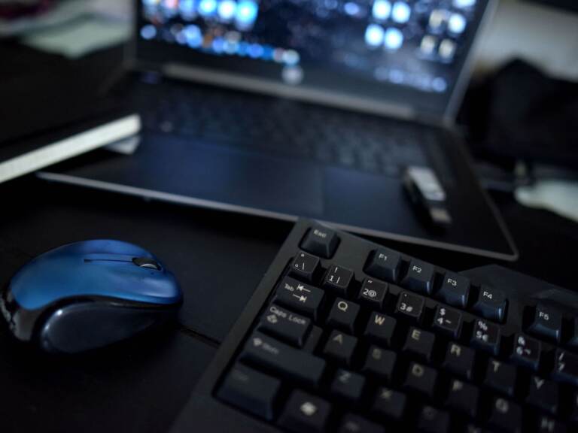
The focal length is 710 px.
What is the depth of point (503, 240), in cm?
43.3
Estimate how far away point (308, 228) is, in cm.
38.3
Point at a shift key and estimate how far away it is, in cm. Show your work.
Position in the image: (283, 359)
Opposite edges: (244, 344), (322, 374)
Size in the image = sqrt((322 - 244)^2 + (374 - 344)^2) = 84 px
Actual size: about 3.7 cm
Depth = focal length * actual size / size in the image = 710 * 3.7 / 84 = 31.3 cm
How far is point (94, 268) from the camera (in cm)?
33.6
